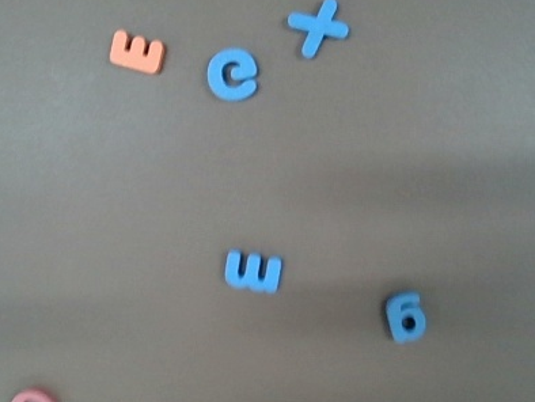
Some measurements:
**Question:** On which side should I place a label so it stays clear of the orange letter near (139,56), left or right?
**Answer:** right

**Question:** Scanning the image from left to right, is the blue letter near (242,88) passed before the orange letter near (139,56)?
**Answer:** no

